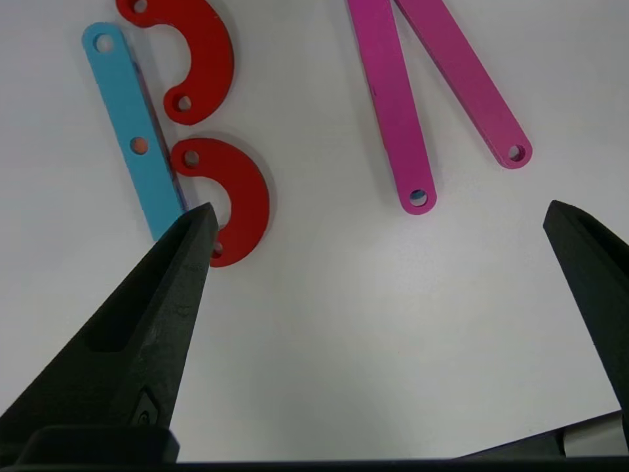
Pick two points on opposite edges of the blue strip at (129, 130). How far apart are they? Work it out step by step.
Actual span ≈ 2.2 cm
Opposite edges: (116, 135), (155, 121)
Span in pixels = √((155 − 116)² + (135 − 121)²) = 41 px
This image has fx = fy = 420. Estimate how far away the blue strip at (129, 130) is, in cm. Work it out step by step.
Depth = focal length × actual span ÷ span in pixels = 420 × 2.2 ÷ 41 = 22.5 cm
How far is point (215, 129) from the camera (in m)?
0.228
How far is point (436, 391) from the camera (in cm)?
26.5
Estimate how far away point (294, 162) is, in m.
0.233
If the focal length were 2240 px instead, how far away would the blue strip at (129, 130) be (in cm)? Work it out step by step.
Depth = focal length × actual span ÷ span in pixels = 2240 × 2.2 ÷ 41 = 120.2 cm
